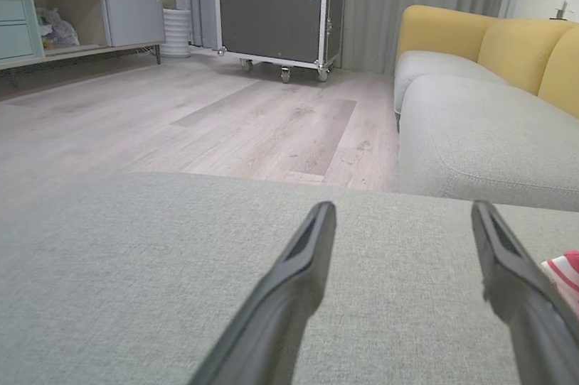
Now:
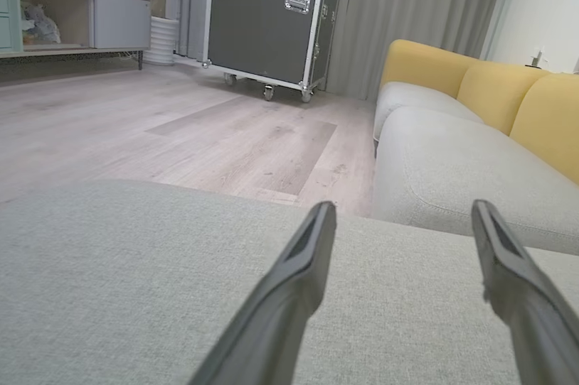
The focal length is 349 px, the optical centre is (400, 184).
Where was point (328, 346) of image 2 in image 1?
[375, 337]
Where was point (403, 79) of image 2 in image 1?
[420, 47]
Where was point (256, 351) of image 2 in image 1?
on the gripper
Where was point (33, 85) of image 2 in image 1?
[59, 89]
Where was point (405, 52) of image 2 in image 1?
[419, 19]
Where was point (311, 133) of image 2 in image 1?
[331, 112]
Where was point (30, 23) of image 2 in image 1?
[47, 27]
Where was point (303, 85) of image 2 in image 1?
[319, 64]
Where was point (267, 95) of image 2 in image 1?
[284, 77]
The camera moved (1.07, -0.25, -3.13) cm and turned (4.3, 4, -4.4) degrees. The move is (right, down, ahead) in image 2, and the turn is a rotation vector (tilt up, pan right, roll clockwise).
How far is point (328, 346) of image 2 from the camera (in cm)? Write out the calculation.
Same point in image 1: (375, 337)
Lens distortion: small
Without the rotation = (375, 337) rotated by (-4.3, -4, 4.4) degrees = (336, 367)
Parallax in y = 367 - 346 = 21 px
Pixels from centre = 367 - 184 = 183 px
Depth = (focal length · move down - pixels from centre · move ahead) / parallax = (349 · (-0.25) - 183 · (-3.13)) / 21 = (-87.25 - (-572.79)) / 21 = 485.54 / 21 = 23.1 cm
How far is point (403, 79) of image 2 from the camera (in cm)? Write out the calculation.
Same point in image 1: (420, 47)
Lens distortion: small
Without the rotation = (420, 47) rotated by (-4.3, -4, 4.4) degrees = (405, 78)
Parallax in x = 405 - 403 = 2 px, too small to triangulate
Estimated depth ≈ 277.7 cm
